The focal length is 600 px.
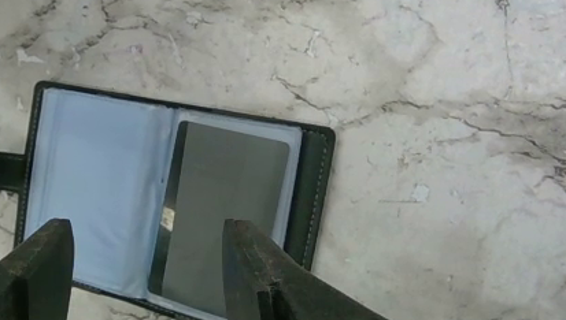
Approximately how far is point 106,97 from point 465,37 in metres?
0.16

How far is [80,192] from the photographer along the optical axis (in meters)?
0.29

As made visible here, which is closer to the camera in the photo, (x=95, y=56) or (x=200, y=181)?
(x=200, y=181)

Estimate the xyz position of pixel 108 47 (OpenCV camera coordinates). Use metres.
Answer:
(-0.089, -0.058, 0.293)

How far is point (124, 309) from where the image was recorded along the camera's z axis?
0.971 ft

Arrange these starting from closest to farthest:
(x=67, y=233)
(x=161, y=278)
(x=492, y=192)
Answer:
1. (x=67, y=233)
2. (x=492, y=192)
3. (x=161, y=278)

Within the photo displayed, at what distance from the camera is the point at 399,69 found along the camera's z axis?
0.27 m

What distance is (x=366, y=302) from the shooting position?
0.27 m

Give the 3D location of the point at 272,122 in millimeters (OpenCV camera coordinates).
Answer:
(-6, -17, 271)

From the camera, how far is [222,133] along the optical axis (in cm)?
27.0

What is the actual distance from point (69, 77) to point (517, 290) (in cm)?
23.0

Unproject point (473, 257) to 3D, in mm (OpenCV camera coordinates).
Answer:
(76, 40, 262)

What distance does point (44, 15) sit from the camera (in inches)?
11.81

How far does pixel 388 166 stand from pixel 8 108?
0.20 meters

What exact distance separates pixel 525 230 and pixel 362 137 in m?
0.07

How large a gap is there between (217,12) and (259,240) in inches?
7.05

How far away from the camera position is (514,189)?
0.26 m

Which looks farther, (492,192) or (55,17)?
(55,17)

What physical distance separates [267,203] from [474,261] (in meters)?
0.09

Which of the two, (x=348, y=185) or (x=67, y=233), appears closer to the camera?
(x=67, y=233)

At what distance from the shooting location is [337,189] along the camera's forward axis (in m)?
0.27

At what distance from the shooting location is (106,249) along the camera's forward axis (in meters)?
0.29

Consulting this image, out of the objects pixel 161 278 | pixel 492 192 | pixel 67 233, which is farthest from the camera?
pixel 161 278
